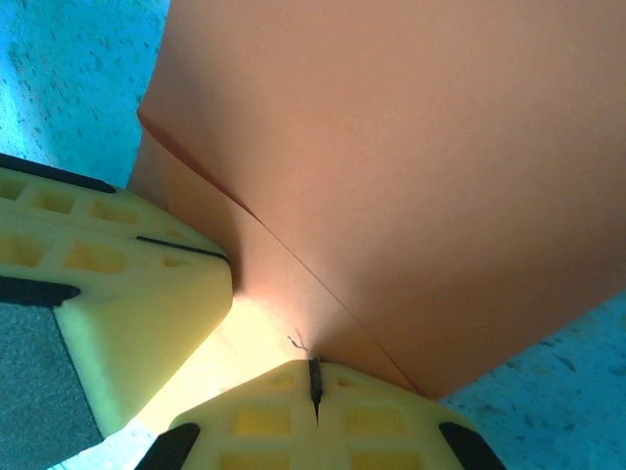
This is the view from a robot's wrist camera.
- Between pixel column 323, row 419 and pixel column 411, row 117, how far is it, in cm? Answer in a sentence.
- The estimated distance from pixel column 323, row 419 to pixel column 411, row 117 is 5.1 centimeters.
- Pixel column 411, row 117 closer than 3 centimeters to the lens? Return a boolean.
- false
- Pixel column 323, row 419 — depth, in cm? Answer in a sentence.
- From the lens, pixel column 323, row 419 is about 6.3 centimeters away.
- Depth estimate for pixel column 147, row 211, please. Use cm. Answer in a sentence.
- Measured from the camera, pixel column 147, row 211 is 9.6 centimeters away.
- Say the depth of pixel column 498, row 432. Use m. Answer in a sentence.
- Pixel column 498, row 432 is at a depth of 0.071 meters.
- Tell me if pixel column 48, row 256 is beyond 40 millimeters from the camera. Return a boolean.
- true
